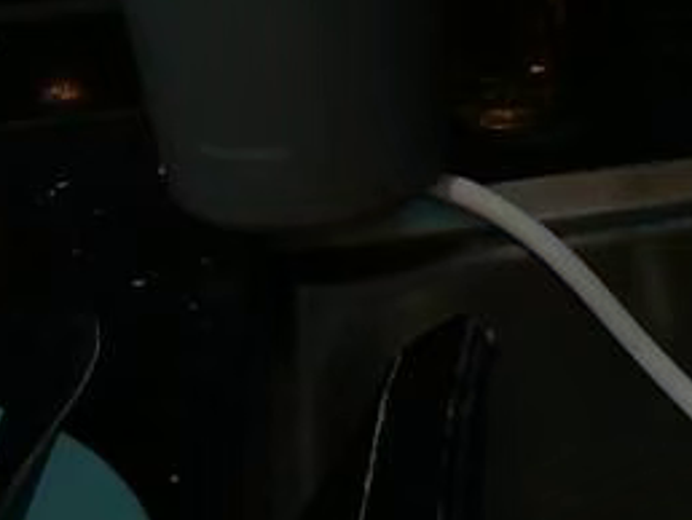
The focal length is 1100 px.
Looking at this photo, what's the depth of the spot at x=422, y=210 in cm? Format: JSON Answer: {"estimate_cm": 40.0}
which is deeper the spot at x=368, y=52 or the spot at x=653, y=242
Format: JSON Answer: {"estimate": "spot at x=653, y=242"}
For this image, determine the depth of the spot at x=615, y=368. (in cm) Format: JSON Answer: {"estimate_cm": 42.4}
Looking at this photo, what's the depth of the spot at x=363, y=328 in cm? Format: JSON Answer: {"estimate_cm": 39.6}
Tell me the distance from the viewpoint to the spot at x=615, y=322. (in cm) Format: JSON Answer: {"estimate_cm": 39.9}
What depth would a depth sensor at the camera report for the spot at x=392, y=167 in cm? Format: JSON Answer: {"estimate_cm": 37.1}
Now find how far the spot at x=368, y=52 is from the spot at x=392, y=167. (in cm) Format: JSON Answer: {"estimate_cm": 4.3}
